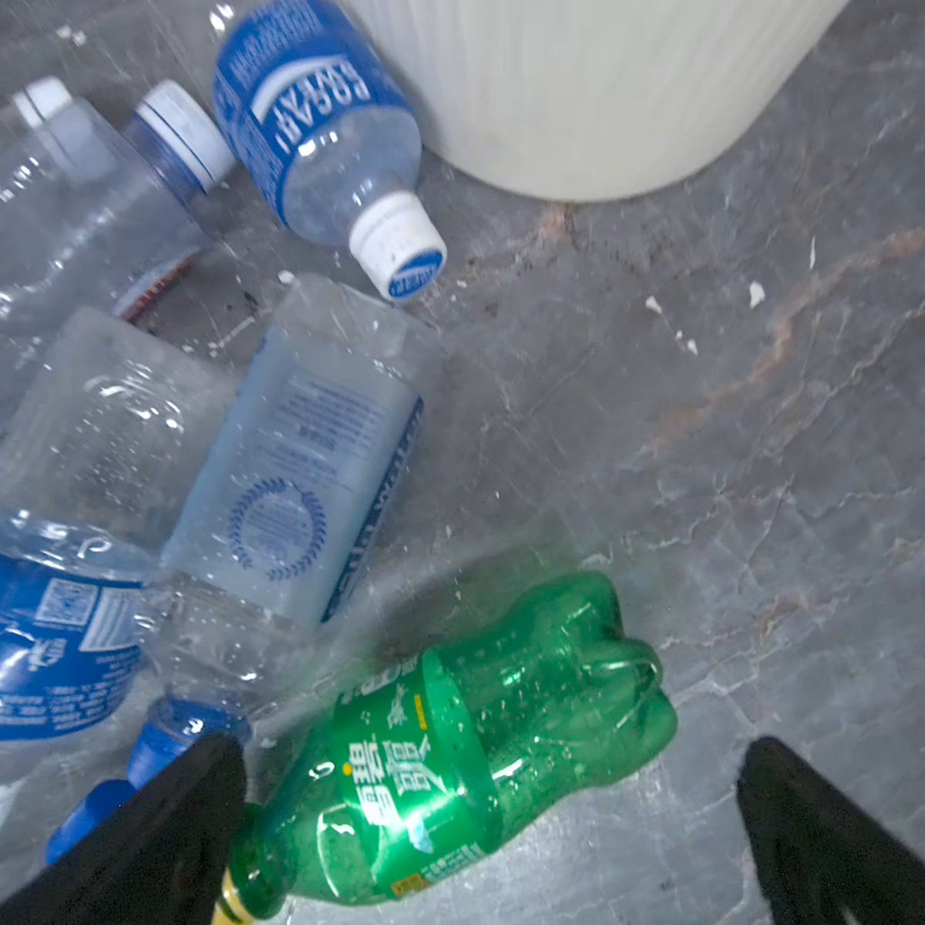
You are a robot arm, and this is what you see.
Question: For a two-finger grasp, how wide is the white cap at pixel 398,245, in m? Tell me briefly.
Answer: For the white cap at pixel 398,245, the width is 0.028 metres.

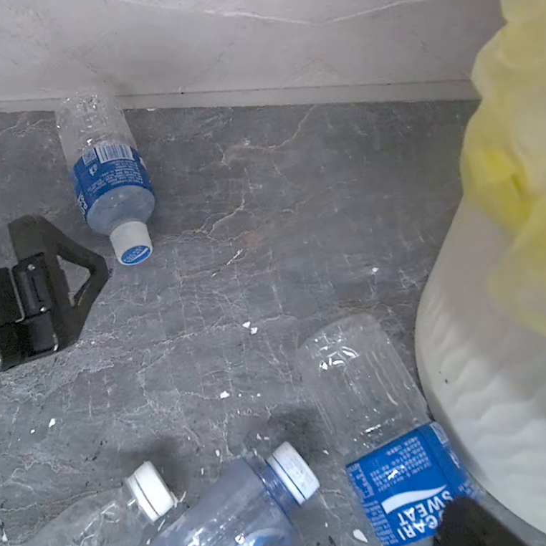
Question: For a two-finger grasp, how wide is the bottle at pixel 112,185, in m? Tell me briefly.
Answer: For the bottle at pixel 112,185, the width is 0.060 metres.

